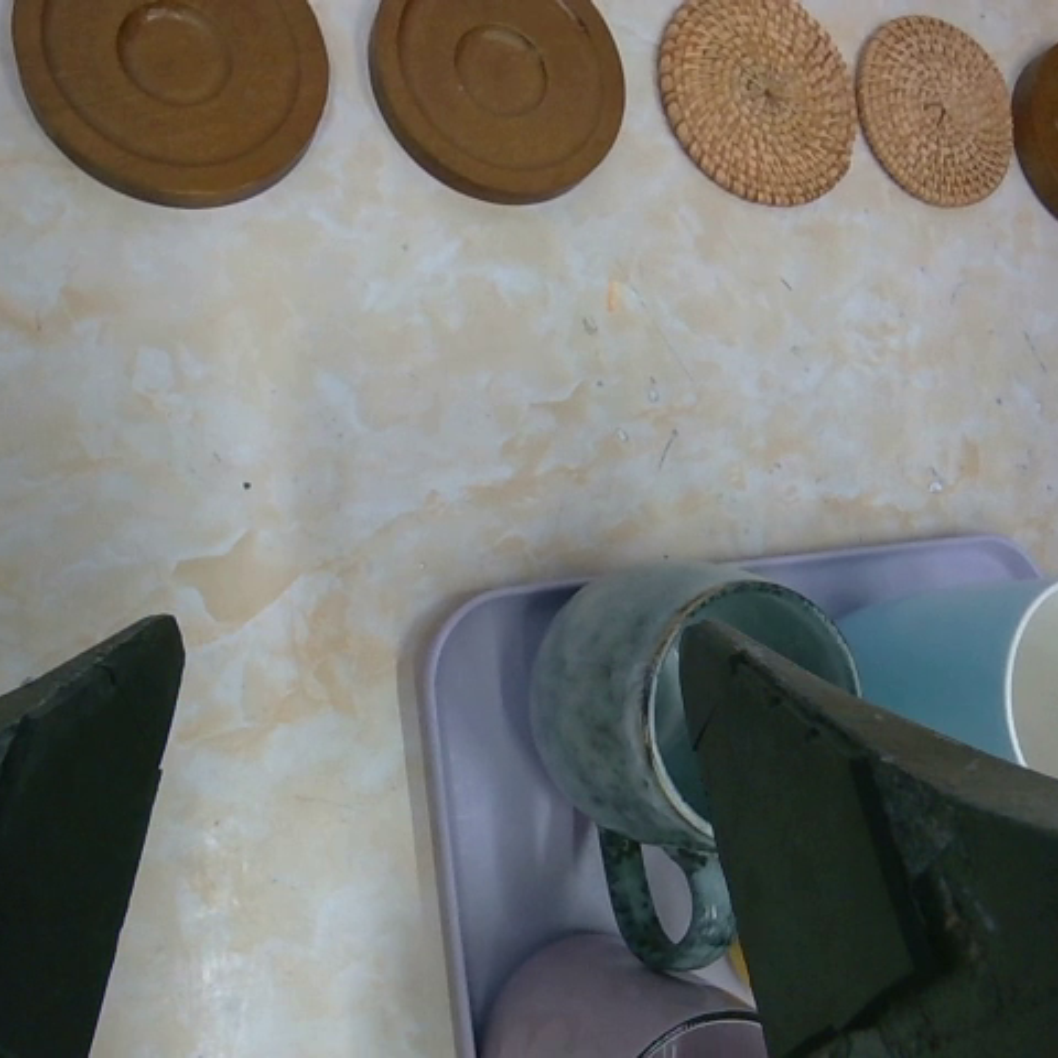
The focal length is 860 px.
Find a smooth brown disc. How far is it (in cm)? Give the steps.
Position in the image: (181, 100)
Edges: (29, 103), (325, 103)
Size in pixels = 325 - 29 = 296 px
True size ≈ 10.3 cm
Depth = focal length * true size / size in pixels = 860 * 10.3 / 296 = 29.9 cm
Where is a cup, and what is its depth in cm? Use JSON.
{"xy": [613, 739], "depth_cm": 25.4}
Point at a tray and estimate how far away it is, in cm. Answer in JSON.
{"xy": [519, 854], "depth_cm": 31.8}
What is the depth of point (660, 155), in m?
0.377
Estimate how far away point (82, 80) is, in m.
0.295
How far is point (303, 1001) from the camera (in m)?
0.293
